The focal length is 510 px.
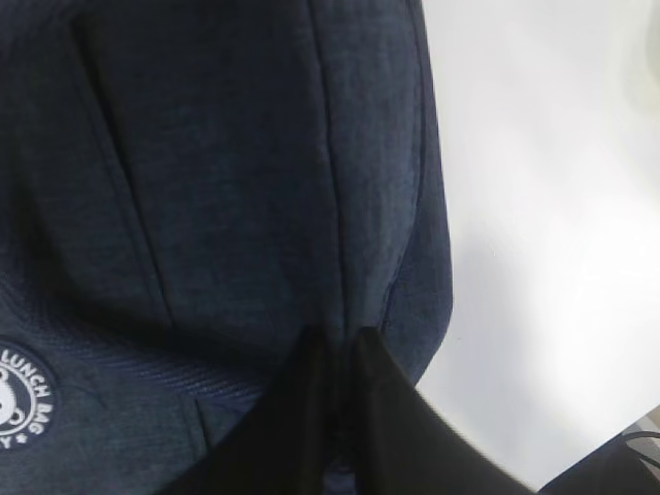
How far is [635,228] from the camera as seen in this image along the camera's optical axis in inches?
13.48

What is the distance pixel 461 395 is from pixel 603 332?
0.360 ft

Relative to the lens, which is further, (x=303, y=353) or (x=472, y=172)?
(x=472, y=172)

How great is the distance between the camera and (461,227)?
316 millimetres

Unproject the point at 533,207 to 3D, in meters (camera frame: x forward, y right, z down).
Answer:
(0.324, 0.129, -0.015)

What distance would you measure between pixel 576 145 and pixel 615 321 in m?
0.13

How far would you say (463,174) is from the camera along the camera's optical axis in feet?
1.02

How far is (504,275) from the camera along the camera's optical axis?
0.33 metres

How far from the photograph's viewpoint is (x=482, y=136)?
30.9 cm

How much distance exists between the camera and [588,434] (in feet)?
1.20

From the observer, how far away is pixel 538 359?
13.70 inches

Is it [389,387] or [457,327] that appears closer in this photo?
[389,387]

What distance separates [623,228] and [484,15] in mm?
168

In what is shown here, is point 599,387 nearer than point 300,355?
No

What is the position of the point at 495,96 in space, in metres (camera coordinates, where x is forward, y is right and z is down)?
(0.306, 0.099, -0.081)

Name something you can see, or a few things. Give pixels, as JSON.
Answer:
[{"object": "bag", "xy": [226, 155]}]

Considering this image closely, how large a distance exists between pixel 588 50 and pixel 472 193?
0.11 metres

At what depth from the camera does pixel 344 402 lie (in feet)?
0.34
